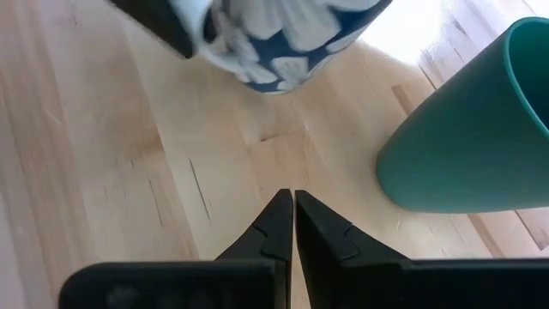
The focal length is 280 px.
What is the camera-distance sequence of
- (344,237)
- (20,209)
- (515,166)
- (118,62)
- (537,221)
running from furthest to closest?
(537,221)
(118,62)
(20,209)
(515,166)
(344,237)

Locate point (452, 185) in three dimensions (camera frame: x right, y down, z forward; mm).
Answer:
(85, 15, 130)

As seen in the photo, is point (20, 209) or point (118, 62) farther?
point (118, 62)

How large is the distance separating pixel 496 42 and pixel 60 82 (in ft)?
0.704

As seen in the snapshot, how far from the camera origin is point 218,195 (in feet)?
0.511

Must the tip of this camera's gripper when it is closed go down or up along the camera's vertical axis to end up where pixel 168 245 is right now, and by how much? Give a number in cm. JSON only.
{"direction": "down", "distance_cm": 2.8}

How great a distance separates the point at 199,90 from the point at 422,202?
150 millimetres

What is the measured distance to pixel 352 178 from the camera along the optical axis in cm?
18.2

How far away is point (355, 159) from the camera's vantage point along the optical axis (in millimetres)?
188

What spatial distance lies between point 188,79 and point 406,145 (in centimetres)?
13.8

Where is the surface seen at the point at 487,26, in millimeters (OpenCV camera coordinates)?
(229, -136, 294)

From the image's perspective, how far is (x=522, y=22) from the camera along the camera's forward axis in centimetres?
11.0

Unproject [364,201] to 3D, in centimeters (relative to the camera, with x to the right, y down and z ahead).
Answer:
(5.8, 3.0, 17.8)

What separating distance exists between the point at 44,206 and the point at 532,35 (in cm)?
23.5

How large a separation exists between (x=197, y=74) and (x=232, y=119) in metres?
0.039

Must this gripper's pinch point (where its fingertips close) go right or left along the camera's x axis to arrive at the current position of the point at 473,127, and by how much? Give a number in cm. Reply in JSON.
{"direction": "right", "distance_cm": 7.0}

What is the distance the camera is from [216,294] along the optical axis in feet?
0.116

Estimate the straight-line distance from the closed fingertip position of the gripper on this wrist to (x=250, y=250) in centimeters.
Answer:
5.1

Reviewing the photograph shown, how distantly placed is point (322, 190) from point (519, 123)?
0.331 feet

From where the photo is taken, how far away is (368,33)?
0.787 ft

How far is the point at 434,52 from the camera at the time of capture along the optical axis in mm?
253

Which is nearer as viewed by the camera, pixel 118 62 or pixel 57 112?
pixel 57 112

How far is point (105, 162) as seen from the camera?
5.80 inches

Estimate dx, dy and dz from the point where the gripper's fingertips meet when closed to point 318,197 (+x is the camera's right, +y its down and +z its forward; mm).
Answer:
(17, 8, 61)

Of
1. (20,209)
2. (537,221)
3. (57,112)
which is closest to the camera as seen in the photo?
(20,209)

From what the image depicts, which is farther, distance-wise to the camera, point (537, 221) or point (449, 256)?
point (537, 221)

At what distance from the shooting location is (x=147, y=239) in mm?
139
